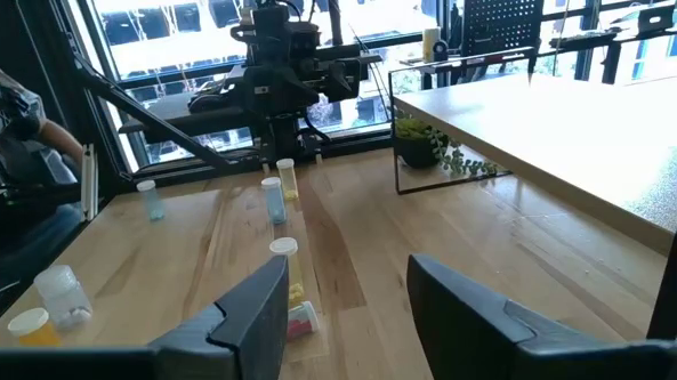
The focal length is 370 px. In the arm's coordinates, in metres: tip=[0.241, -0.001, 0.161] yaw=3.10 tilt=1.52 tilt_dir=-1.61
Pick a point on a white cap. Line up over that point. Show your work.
White cap: at (31, 320)
Going straight down, the gripper lands: below the picture
Gap right in the picture ≈ -0.267 m
Gap up in the picture ≈ 0.147 m
Picture right, in the arm's axes = (cos(yaw), sin(yaw)) = (cos(3.10), sin(3.10)) = (-0.999, 0.042)
Picture up, in the arm's axes = (-sin(yaw), cos(yaw)) = (-0.042, -0.999)
Move = gap right × picture right + gap up × picture up = -0.267 × (-0.999, 0.042) + 0.147 × (-0.042, -0.999) = (0.261, -0.158) m
Target = tip + move = (0.241, -0.001) + (0.261, -0.158) = (0.502, -0.159) m
Length of the move = √(0.261² + (-0.158)²) = 0.305 m
Lined up before the move (within 0.02 m)? 0.305 ≥ 0.02, so no
